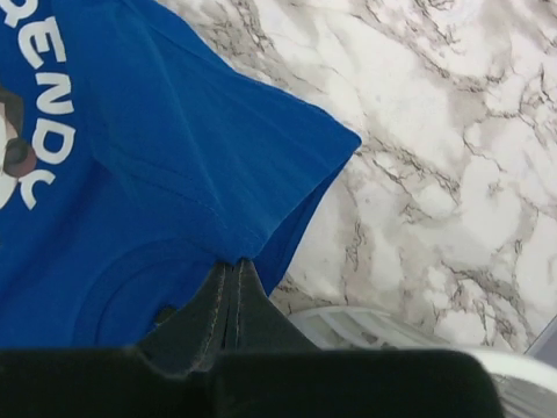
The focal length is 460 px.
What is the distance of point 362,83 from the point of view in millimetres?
367

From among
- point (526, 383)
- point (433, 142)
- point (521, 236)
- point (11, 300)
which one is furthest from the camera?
point (521, 236)

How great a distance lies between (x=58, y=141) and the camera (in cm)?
30.7

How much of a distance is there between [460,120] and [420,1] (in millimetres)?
103

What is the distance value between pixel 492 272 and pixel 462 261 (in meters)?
0.035

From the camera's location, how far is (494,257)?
42.2 cm

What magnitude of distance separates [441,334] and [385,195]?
140 millimetres

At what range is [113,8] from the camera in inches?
10.66

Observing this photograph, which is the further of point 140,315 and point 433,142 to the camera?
point 433,142

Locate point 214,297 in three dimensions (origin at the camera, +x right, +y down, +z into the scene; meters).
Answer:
(-0.015, 0.021, 0.108)

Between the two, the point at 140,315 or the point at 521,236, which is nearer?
the point at 140,315

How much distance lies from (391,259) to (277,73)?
0.593 ft

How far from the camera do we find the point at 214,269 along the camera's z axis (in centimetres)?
13.3

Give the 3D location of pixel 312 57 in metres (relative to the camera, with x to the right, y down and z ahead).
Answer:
(0.026, -0.117, 0.353)

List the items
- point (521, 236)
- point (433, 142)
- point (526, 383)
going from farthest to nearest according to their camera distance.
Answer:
point (521, 236), point (433, 142), point (526, 383)

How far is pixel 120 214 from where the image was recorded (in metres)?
0.322

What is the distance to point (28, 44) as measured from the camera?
295 millimetres

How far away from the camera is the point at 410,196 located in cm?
39.1

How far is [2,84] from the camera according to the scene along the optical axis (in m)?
0.294

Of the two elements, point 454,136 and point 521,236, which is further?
point 521,236

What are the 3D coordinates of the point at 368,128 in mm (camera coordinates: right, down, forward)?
(72, -65, 373)

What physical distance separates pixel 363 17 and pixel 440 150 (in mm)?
127

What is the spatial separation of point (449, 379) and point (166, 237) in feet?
1.020
